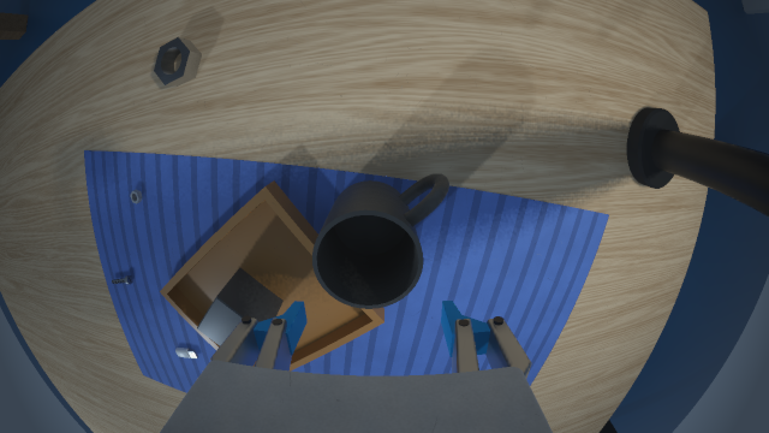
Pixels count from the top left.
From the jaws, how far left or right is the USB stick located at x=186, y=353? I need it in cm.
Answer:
The left/right displacement of the USB stick located at x=186, y=353 relative to the tool tip is 25.7 cm to the left.
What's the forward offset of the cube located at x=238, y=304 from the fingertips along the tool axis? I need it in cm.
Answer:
The forward offset of the cube located at x=238, y=304 from the gripper's fingertips along the tool axis is 7.9 cm.
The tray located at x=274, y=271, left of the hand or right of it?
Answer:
To bring the tool in line with the tray located at x=274, y=271, nudge it left.
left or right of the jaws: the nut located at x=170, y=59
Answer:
From the hand's current position, the nut located at x=170, y=59 is to the left.
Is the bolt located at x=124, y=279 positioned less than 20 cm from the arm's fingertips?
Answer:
nope
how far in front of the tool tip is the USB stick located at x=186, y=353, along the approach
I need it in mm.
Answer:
The along-axis distance from the fingertips to the USB stick located at x=186, y=353 works out to 123 mm.
